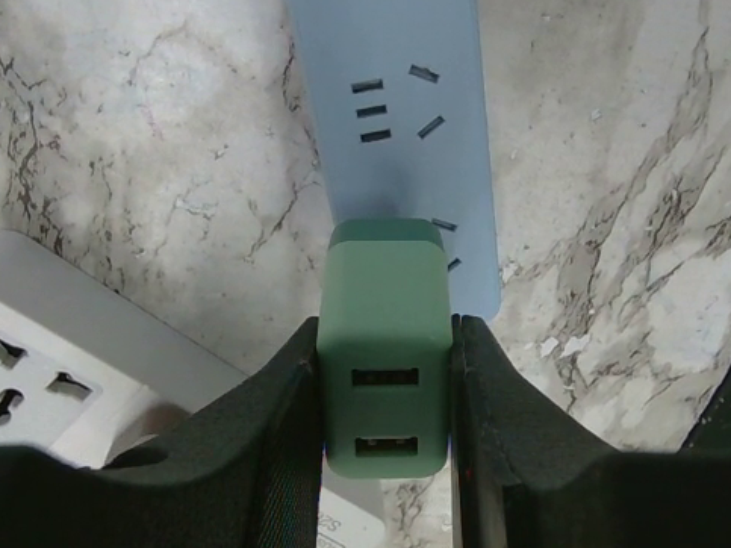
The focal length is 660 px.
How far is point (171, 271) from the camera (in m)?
0.202
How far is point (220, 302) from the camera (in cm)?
21.0
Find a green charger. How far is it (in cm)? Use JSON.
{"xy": [385, 339], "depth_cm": 12.1}
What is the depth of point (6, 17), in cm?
16.2
